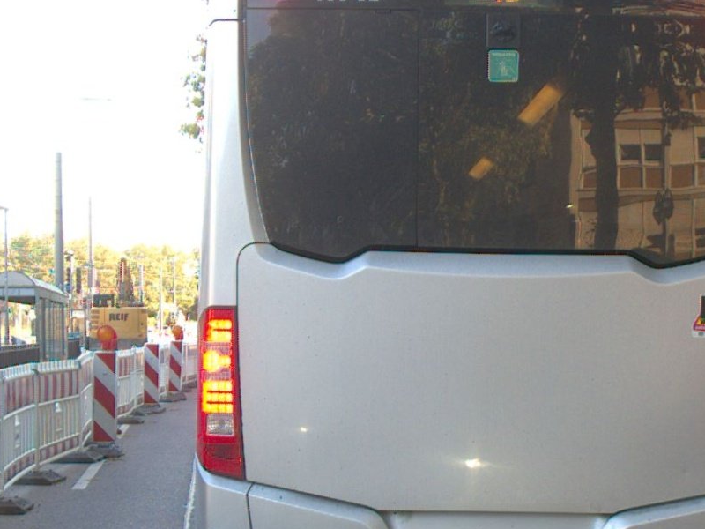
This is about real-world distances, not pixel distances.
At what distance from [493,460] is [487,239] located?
0.87 metres

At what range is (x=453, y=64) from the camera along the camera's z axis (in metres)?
5.88

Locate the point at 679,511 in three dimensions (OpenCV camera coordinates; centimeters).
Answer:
(135, 97, 585)

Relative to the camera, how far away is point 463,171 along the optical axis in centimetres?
587

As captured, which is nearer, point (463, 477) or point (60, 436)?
point (463, 477)

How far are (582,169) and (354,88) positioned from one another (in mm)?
988

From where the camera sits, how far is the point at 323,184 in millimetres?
5832

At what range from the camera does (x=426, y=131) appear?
5.88 meters

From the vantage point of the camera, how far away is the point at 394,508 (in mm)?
5794

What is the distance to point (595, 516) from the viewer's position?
5882 millimetres

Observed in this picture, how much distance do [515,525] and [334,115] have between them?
1764mm

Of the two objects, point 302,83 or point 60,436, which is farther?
point 60,436

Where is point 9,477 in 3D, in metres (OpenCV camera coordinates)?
(-2.85, 1.68, 11.75)

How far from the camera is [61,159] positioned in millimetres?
58703

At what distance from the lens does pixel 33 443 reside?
13428mm

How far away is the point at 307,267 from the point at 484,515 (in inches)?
47.7

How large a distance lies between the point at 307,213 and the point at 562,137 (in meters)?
1.10

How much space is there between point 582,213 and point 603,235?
123mm

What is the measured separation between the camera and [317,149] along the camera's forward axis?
5.91 metres

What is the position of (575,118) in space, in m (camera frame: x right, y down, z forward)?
(0.92, -0.58, 5.92)
